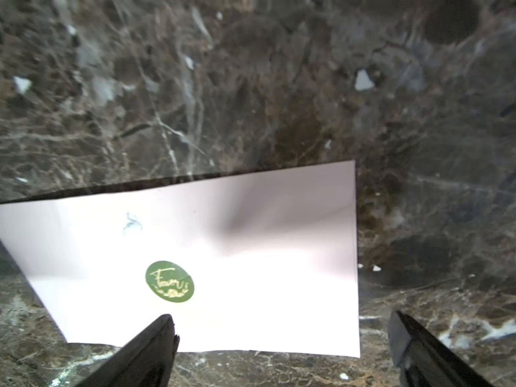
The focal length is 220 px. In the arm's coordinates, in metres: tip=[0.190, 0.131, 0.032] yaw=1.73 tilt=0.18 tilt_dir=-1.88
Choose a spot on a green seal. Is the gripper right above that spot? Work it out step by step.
Green seal: pixel (167, 278)
Spot straight below the gripper: (290, 278)
Error right in the picture ≈ -0.076 m
Error up in the picture ≈ -0.010 m
Picture right, in the arm's axes = (cos(yaw), sin(yaw)) = (cos(1.73), sin(1.73)) = (-0.159, 0.987)
Picture up, in the arm's axes = (-sin(yaw), cos(yaw)) = (-0.987, -0.159)
Move = error right × picture right + error up × picture up = -0.076 × (-0.159, 0.987) + (-0.010) × (-0.987, -0.159) = (0.022, -0.073) m
New position = tip + move = (0.190, 0.131) + (0.022, -0.073) = (0.212, 0.058) m
Length of the move = √(0.022² + (-0.073)²) = 0.076 m
Lined up (within 0.02 m)? 0.076 ≥ 0.02, so no
